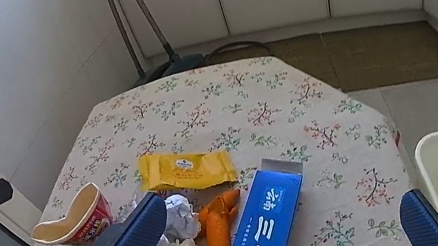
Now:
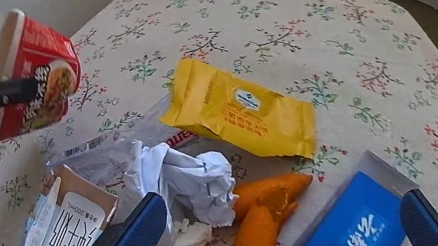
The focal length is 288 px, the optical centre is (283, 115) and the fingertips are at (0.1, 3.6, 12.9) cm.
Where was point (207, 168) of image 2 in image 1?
[173, 203]
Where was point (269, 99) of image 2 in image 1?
[197, 159]
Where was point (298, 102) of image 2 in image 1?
[216, 153]
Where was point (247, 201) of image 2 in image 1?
[204, 214]
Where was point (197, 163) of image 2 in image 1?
[167, 202]
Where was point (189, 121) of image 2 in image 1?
[155, 184]
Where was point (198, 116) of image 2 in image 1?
[159, 180]
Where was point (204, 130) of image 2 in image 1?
[165, 186]
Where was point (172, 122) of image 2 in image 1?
[146, 188]
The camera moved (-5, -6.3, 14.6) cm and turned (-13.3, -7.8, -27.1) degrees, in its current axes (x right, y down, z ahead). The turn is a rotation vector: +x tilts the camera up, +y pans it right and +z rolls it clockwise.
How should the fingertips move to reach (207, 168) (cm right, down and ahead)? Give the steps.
In image 1: (173, 203)
Lens distortion: significant, but it mostly cancels in the depth
Without the rotation = (173, 203) rotated by (13.3, 7.8, 27.1) degrees = (206, 87)
Shift in y = 87 − 168 = -81 px
Pixels from centre = 87 − 115 = -28 px
Depth = (focal length × move down − pixels from centre × move ahead) / shift = (288 × (-6.3) − (-28) × 14.6) / (-81) = (-1814.4 − (-408.8)) / (-81) = -1405.6 / (-81) = 17.4 cm
Right of the camera ≈ -4.7 cm
Down from the camera ≈ 3.3 cm
From the fingertips = (right, down, depth) − fingertips = (-4.7, 3.3, 17.4) − (0.1, 3.6, 12.9) = (-4.8, -0.3, 4.5) cm
Would the fingertips close on that exact spot? no
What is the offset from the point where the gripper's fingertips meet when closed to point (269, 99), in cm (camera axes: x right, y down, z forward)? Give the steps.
In image 1: (197, 159)
Lens distortion: small
Without the rotation = (197, 159) rotated by (13.3, 7.8, 27.1) degrees = (242, 60)
Shift in y = 60 − 99 = -39 px
Pixels from centre = 60 − 115 = -55 px
Depth = (focal length × move down − pixels from centre × move ahead) / shift = (288 × (-6.3) − (-55) × 14.6) / (-39) = (-1814.4 − (-803)) / (-39) = -1011.4 / (-39) = 25.9 cm
Right of the camera = (x − centre x) × depth / focal length = (269 − 283) × 25.9 / 288 = -1.3 cm
Down from the camera = (y − centre y) × depth / focal length = (99 − 115) × 25.9 / 288 = -1.4 cm
From the fingertips = (right, down, depth) − fingertips = (-1.3, -1.4, 25.9) − (0.1, 3.6, 12.9) = (-1.4, -5.0, 13.0) cm
Would the fingertips close on that exact spot? no
